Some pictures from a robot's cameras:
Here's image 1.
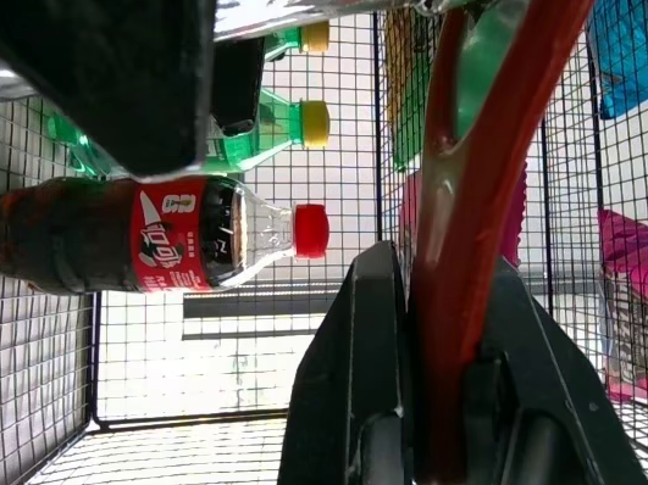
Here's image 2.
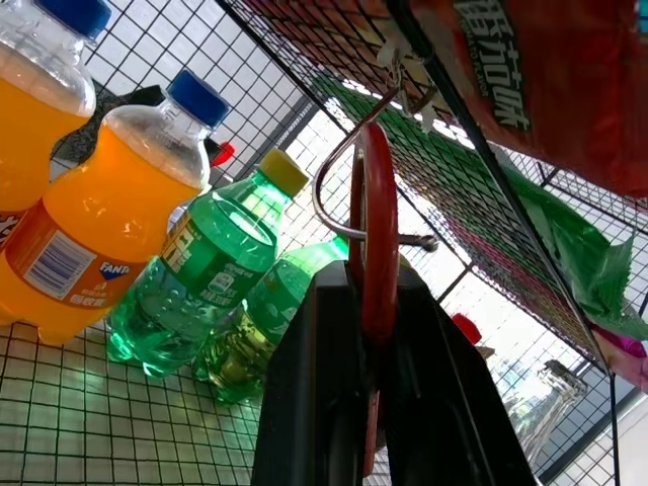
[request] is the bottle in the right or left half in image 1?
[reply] Left
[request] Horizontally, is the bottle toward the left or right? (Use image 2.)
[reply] Left
